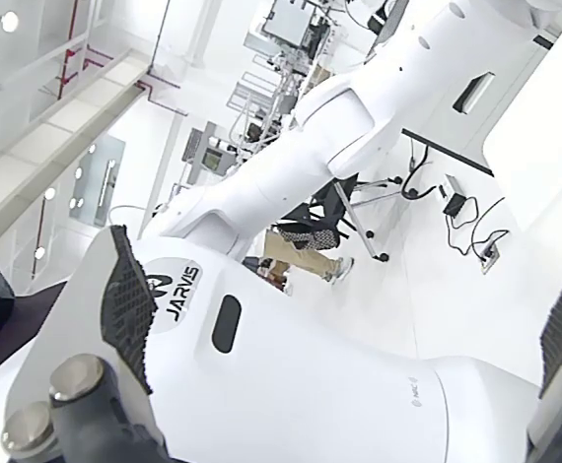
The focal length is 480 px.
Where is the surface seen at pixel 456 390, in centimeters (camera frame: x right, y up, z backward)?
(19.5, -18.6, -53.1)

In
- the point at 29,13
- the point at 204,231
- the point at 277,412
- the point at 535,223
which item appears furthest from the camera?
the point at 29,13

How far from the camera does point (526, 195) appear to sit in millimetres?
708

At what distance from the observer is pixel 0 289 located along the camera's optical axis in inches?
21.03

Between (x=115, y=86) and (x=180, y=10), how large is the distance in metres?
1.10

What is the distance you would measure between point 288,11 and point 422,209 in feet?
6.73

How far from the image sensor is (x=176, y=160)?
588.4 cm

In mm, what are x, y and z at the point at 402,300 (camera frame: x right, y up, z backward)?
(710, -439, -2890)

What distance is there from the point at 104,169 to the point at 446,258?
14.600ft

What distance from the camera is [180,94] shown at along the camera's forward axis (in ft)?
19.37

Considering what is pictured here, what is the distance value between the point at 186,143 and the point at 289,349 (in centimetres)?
557.6

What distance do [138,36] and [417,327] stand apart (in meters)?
4.79

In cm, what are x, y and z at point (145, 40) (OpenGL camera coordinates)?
(-158.2, 218.0, -569.3)

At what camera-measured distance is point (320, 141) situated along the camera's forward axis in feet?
1.75

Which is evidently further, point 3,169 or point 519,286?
point 3,169

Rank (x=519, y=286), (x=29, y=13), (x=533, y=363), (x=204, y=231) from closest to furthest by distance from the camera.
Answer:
(x=204, y=231), (x=533, y=363), (x=519, y=286), (x=29, y=13)

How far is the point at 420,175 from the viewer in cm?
334.5

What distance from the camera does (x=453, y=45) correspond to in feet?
1.39

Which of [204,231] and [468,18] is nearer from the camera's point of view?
[468,18]

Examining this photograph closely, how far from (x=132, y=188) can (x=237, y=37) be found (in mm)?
2128

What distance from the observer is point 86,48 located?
5.62 meters

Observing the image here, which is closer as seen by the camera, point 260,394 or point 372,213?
point 260,394

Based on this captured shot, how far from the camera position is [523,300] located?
1.72m
